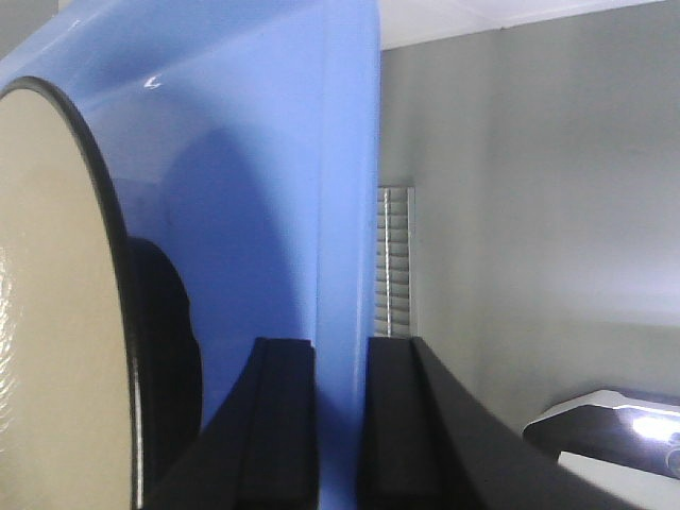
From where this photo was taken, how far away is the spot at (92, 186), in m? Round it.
About 0.14 m from the camera.

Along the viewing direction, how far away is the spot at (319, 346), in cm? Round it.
Estimated at 11 cm.

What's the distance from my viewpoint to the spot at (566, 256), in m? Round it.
Approximately 1.04 m.

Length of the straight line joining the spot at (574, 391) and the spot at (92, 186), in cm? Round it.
My estimate is 111 cm.

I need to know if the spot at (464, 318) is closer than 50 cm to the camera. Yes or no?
no

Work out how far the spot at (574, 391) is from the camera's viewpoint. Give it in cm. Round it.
Close to 106 cm.

